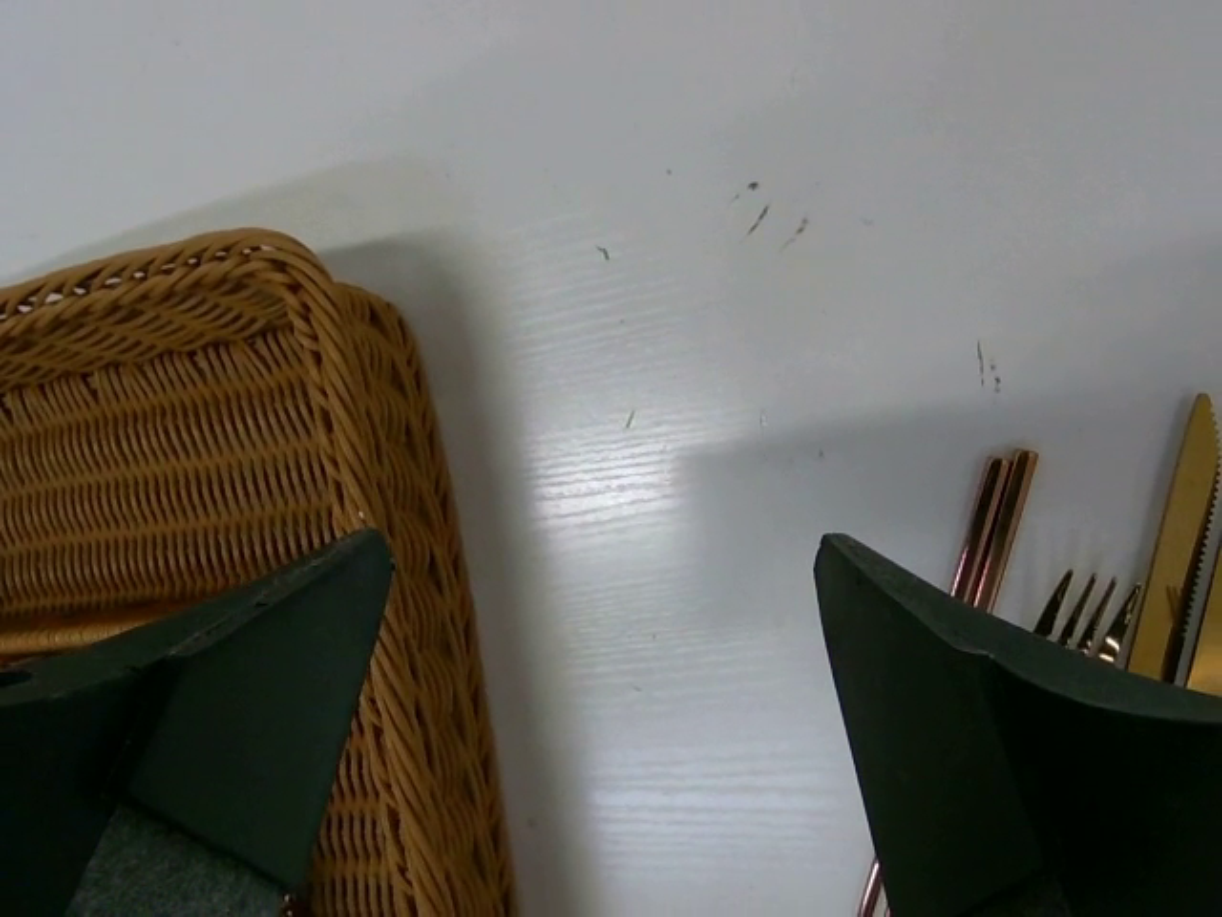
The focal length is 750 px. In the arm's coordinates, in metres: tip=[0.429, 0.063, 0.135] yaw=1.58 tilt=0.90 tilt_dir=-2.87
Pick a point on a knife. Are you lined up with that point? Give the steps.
Knife: at (1194, 516)
Where the gripper would land if lowered straight down: (720, 503)
Gap right in the image: about 0.140 m
Gap up in the image: about 0.000 m
Image right, in the arm's axes = (cos(yaw), sin(yaw)) = (cos(1.58), sin(1.58)) = (-0.009, 1.000)
Image up, in the arm's axes = (-sin(yaw), cos(yaw)) = (-1.000, -0.009)
Move = gap right * image right + gap up * image up = 0.140 * (-0.009, 1.000) + 0.000 * (-1.000, -0.009) = (-0.001, 0.140) m
Goal = tip + move = (0.429, 0.063) + (-0.001, 0.140) = (0.428, 0.203) m
Distance to move = sqrt((-0.001)^2 + 0.140^2) = 0.140 m
Lined up (within 0.02 m)? 0.140 >= 0.02, so no
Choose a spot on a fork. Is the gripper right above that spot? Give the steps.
Fork: at (1081, 608)
Where the gripper would land if lowered straight down: (720, 503)
Gap right in the image: about 0.112 m
Gap up in the image: about -0.030 m
Image right, in the arm's axes = (cos(yaw), sin(yaw)) = (cos(1.58), sin(1.58)) = (-0.009, 1.000)
Image up, in the arm's axes = (-sin(yaw), cos(yaw)) = (-1.000, -0.009)
Move = gap right * image right + gap up * image up = 0.112 * (-0.009, 1.000) + (-0.030) * (-1.000, -0.009) = (0.029, 0.112) m
Goal = tip + move = (0.429, 0.063) + (0.029, 0.112) = (0.458, 0.175) m
Distance to move = sqrt(0.029^2 + 0.112^2) = 0.116 m
Lined up (within 0.02 m)? 0.116 >= 0.02, so no
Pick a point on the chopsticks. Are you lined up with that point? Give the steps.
Chopsticks: at (995, 526)
Where the gripper would land if lowered straight down: (720, 503)
Gap right in the image: about 0.087 m
Gap up in the image: about -0.005 m
Image right, in the arm's axes = (cos(yaw), sin(yaw)) = (cos(1.58), sin(1.58)) = (-0.009, 1.000)
Image up, in the arm's axes = (-sin(yaw), cos(yaw)) = (-1.000, -0.009)
Move = gap right * image right + gap up * image up = 0.087 * (-0.009, 1.000) + (-0.005) * (-1.000, -0.009) = (0.004, 0.087) m
Goal = tip + move = (0.429, 0.063) + (0.004, 0.087) = (0.433, 0.150) m
Distance to move = sqrt(0.004^2 + 0.087^2) = 0.087 m
Lined up (within 0.02 m)? 0.087 >= 0.02, so no
